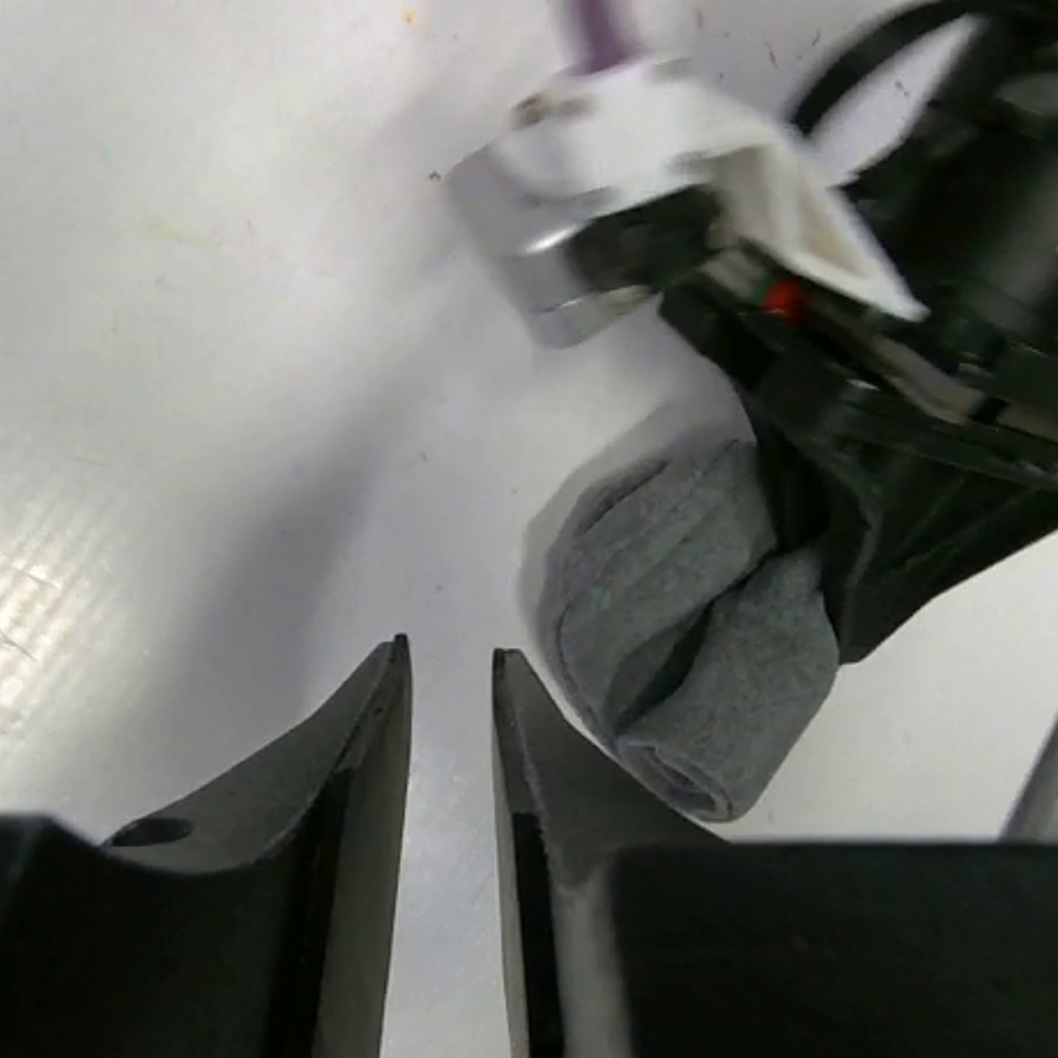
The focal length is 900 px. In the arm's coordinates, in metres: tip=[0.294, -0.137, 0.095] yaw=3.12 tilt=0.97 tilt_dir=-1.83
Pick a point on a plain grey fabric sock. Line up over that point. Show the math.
Plain grey fabric sock: pixel (698, 645)
Going straight down, the gripper lands at: (352, 639)
Gap right in the image ≈ 0.094 m
Gap up in the image ≈ -0.001 m
Image right, in the arm's axes = (cos(yaw), sin(yaw)) = (cos(3.12), sin(3.12)) = (-1.000, 0.022)
Image up, in the arm's axes = (-sin(yaw), cos(yaw)) = (-0.022, -1.000)
Move = gap right × image right + gap up × image up = 0.094 × (-1.000, 0.022) + (-0.001) × (-0.022, -1.000) = (-0.094, 0.003) m
New position = tip + move = (0.294, -0.137) + (-0.094, 0.003) = (0.200, -0.134) m
Distance to move = √((-0.094)² + 0.003²) = 0.094 m
Lined up before the move (within 0.02 m)? 0.094 ≥ 0.02, so no
